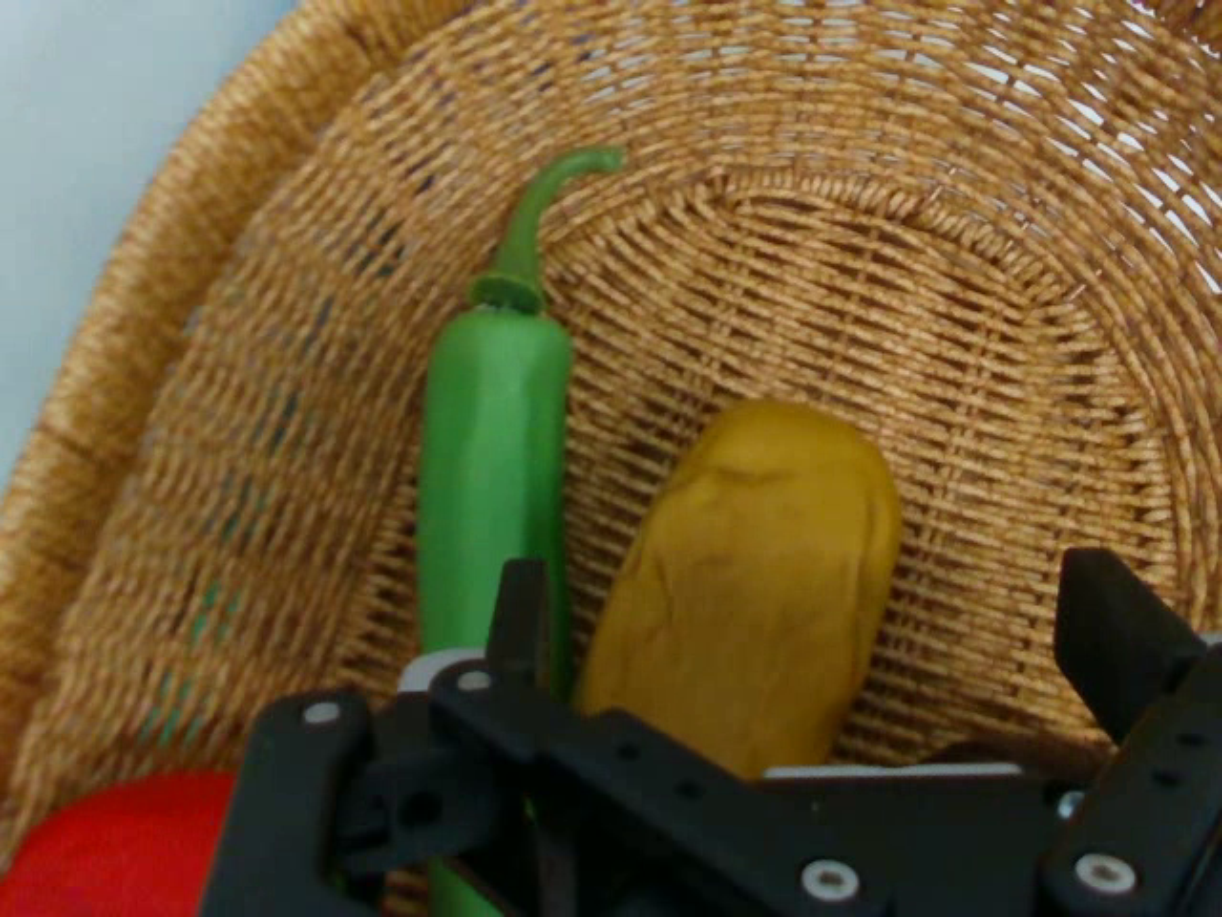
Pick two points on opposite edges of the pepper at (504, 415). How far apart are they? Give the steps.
True size ≈ 2.8 cm
Opposite edges: (424, 407), (564, 421)
Size in the image = √((564 − 424)² + (421 − 407)²) = 141 px
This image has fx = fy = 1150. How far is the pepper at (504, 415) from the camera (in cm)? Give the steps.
Depth = focal length × true size ÷ size in the image = 1150 × 2.8 ÷ 141 = 22.8 cm
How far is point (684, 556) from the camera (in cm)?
20.2
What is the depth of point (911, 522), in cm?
24.8
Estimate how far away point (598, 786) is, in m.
0.112
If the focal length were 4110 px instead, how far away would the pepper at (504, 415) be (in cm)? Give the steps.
Depth = focal length × true size ÷ size in the image = 4110 × 2.8 ÷ 141 = 81.6 cm
